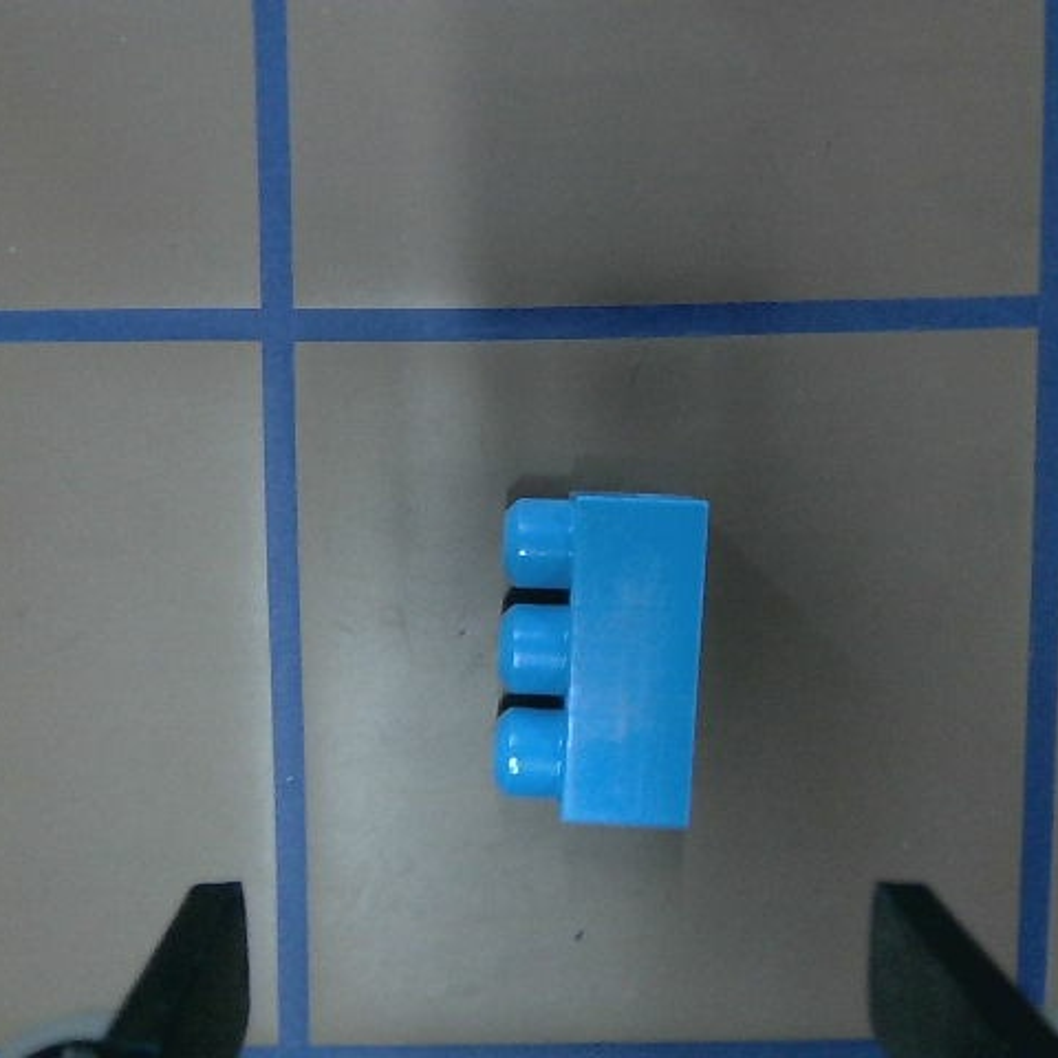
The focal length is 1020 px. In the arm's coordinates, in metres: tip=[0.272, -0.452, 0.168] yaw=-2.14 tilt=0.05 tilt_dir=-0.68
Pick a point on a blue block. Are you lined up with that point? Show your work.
Blue block: pixel (616, 651)
Where the gripper would land: (529, 699)
Gap right in the picture ≈ 0.024 m
Gap up in the picture ≈ 0.016 m
Picture right, in the arm's axes = (cos(yaw), sin(yaw)) = (cos(-2.14), sin(-2.14)) = (-0.539, -0.842)
Picture up, in the arm's axes = (-sin(yaw), cos(yaw)) = (0.842, -0.539)
Move = gap right × picture right + gap up × picture up = 0.024 × (-0.539, -0.842) + 0.016 × (0.842, -0.539) = (0.001, -0.029) m
Goal = tip + move = (0.272, -0.452) + (0.001, -0.029) = (0.273, -0.481) m
Distance to move = √(0.001² + (-0.029)²) = 0.029 m
Lined up (within 0.02 m)? 0.029 ≥ 0.02, so no
